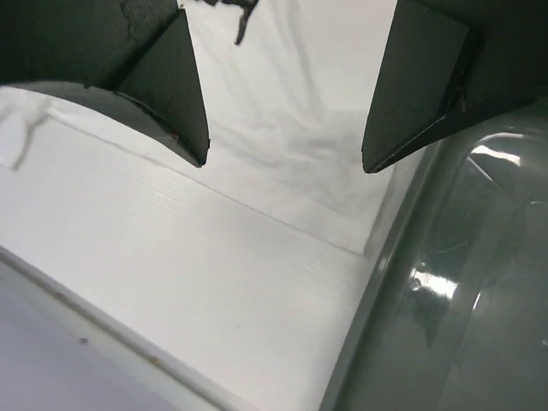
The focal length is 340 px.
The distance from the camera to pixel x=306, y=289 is 28.9 centimetres.
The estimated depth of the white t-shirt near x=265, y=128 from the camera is 32.6 centimetres.
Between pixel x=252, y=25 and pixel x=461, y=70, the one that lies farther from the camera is pixel x=252, y=25.
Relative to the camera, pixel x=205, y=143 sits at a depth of 14.2 centimetres.
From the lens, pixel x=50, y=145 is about 39.7 centimetres away.
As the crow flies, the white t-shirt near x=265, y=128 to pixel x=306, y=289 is 15.6 centimetres.
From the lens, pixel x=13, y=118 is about 42.0 centimetres away.
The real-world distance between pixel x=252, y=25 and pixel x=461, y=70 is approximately 32.6 centimetres.
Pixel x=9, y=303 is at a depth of 33.6 centimetres.
